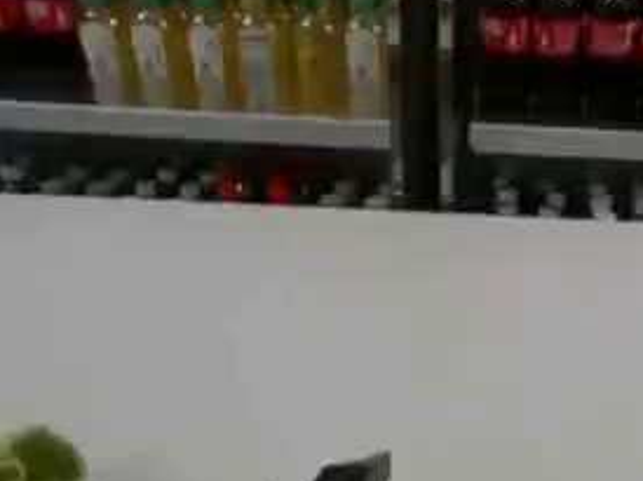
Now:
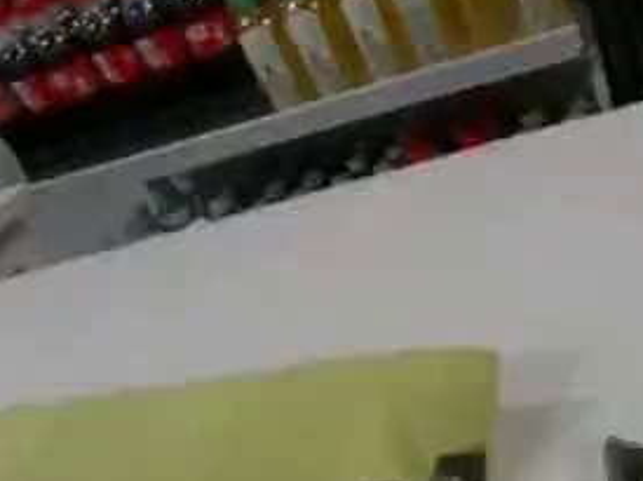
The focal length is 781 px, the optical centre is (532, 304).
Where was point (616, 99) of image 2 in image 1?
[414, 199]
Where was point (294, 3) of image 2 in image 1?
[144, 15]
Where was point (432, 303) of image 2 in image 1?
[126, 319]
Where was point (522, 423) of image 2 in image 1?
[142, 423]
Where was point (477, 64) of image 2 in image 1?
[298, 126]
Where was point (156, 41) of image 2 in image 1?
out of view
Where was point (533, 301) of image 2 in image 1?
[203, 338]
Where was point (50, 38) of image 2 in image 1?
out of view
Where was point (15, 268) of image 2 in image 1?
out of view
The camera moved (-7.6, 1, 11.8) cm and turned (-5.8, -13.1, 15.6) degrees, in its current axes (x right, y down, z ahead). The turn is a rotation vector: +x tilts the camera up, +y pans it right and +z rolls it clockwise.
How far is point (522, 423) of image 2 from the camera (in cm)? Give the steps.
Match in image 1: (142, 423)
Lens distortion: small
Corrected for the turn = (142, 423) rotated by (5.8, 13.1, -15.6) degrees = (378, 406)
Disparity in x = 378 - 522 = -144 px
Pixels from centre = 378 - 532 = -154 px
Depth = (focal length · move right - pixels from centre · move ahead) / disparity = (781 · (-7.6) - (-154) · 11.8) / (-144) = (-5935.6 - (-1817.2)) / (-144) = -4118.4 / (-144) = 28.6 cm
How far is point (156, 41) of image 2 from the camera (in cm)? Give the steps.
Match in image 1: out of view, so can't triangulate
Estimated depth ≈ 101.9 cm
